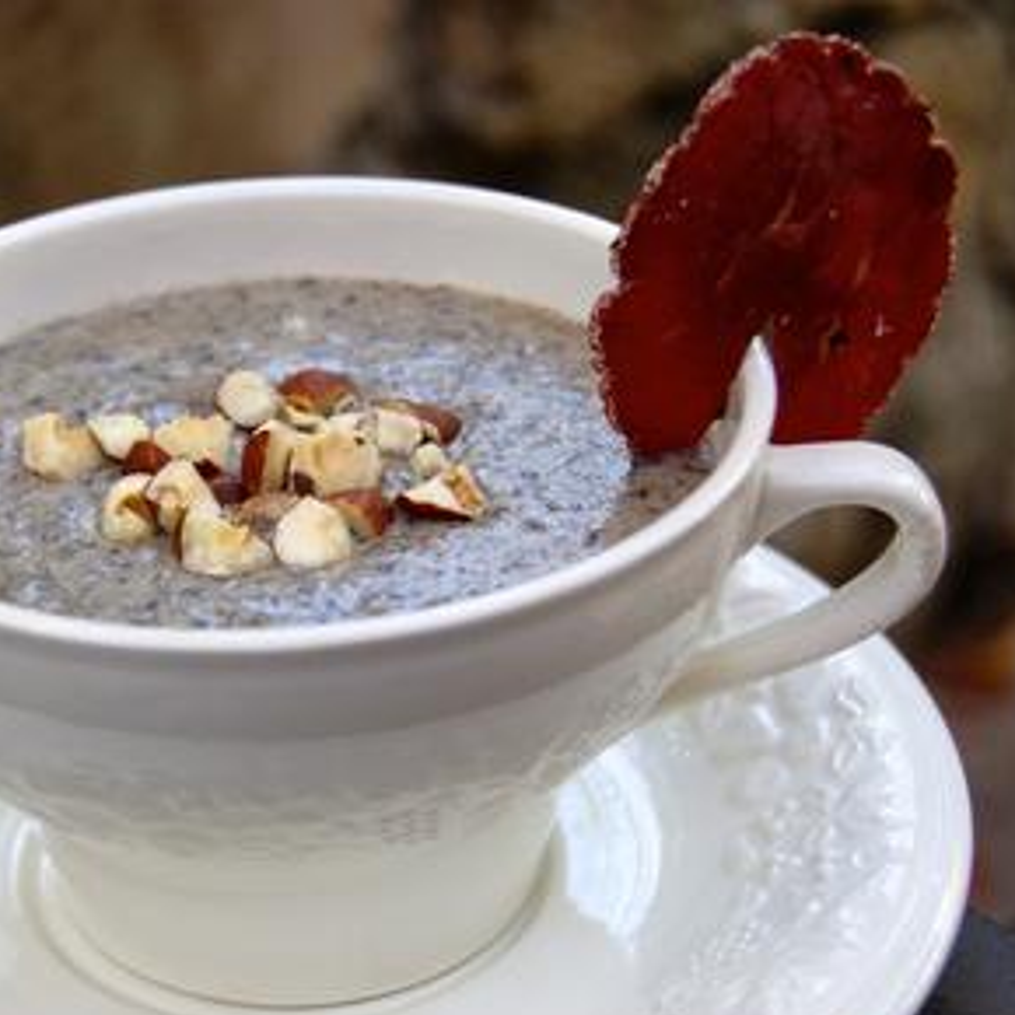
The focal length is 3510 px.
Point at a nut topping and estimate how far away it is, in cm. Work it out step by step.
Position in the image: (271, 477)
Endpoints: (33, 470), (467, 470)
Size in the image = 467 - 33 = 434 px
Real size ≈ 4.7 cm
Distance = focal length × real size / size in the image = 3510 × 4.7 / 434 = 38.0 cm
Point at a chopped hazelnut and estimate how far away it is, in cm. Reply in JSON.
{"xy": [222, 547], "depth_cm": 36.5}
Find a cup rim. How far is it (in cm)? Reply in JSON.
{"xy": [232, 638], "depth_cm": 33.8}
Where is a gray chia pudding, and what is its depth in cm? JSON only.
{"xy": [180, 369], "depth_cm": 41.6}
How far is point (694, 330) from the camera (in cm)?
37.3
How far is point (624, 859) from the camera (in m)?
0.398
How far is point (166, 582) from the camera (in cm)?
36.6
